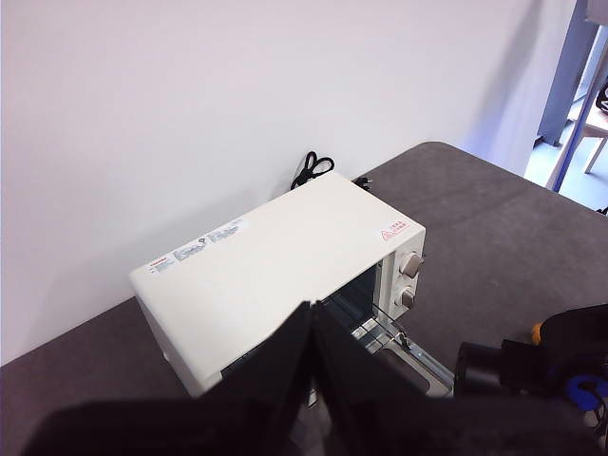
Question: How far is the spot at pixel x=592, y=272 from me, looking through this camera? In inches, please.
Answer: 31.7 in

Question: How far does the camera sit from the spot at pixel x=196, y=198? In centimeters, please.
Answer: 80.8 cm

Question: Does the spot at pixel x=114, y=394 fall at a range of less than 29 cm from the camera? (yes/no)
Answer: no

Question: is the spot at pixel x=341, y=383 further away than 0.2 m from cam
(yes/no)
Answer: no

